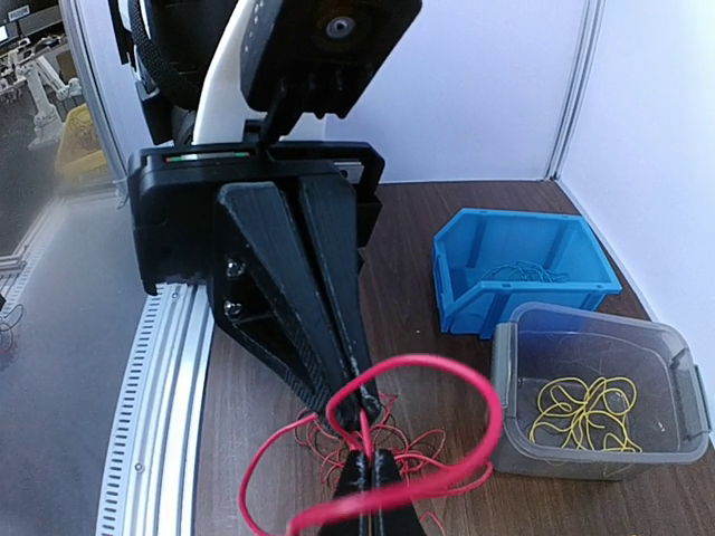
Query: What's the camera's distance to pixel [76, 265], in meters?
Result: approximately 0.598 m
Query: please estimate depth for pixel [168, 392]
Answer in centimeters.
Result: approximately 43.5 cm
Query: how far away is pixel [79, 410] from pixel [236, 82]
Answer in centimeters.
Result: approximately 52.7 cm
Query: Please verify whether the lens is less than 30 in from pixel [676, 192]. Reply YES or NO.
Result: YES
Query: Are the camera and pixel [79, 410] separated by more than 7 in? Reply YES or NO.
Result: YES
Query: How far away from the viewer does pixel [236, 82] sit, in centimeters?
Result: approximately 11.0 cm
